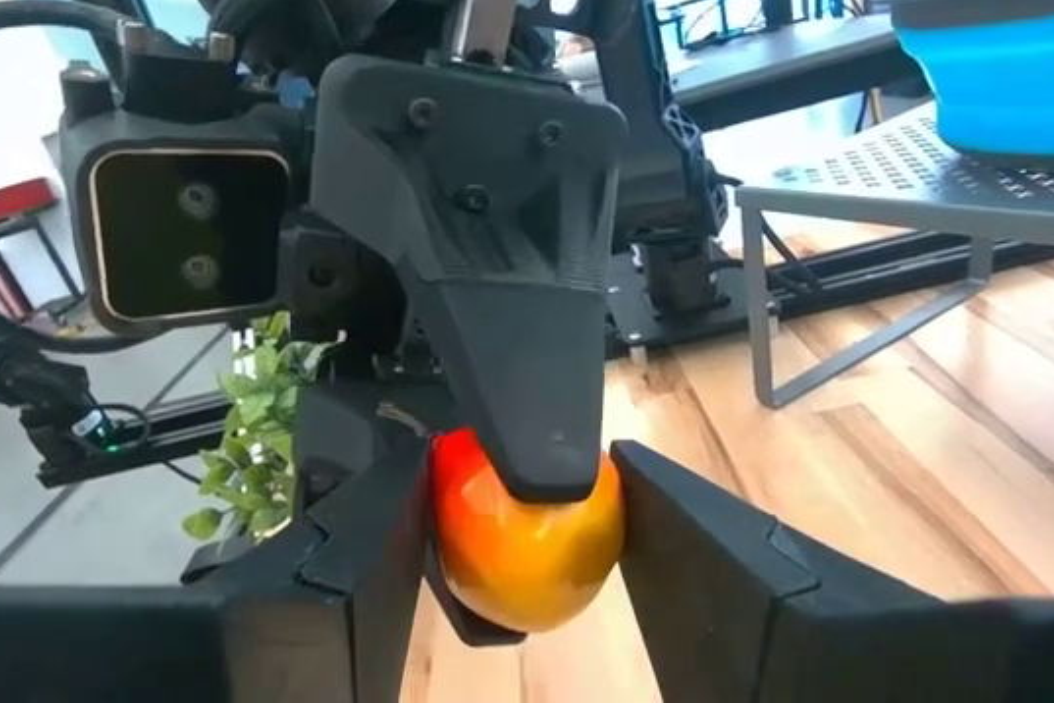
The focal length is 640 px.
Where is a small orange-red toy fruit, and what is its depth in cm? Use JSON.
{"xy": [525, 540], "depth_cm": 8.2}
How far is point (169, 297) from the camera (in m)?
0.15
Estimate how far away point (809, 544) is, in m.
0.07
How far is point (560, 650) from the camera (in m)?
0.31
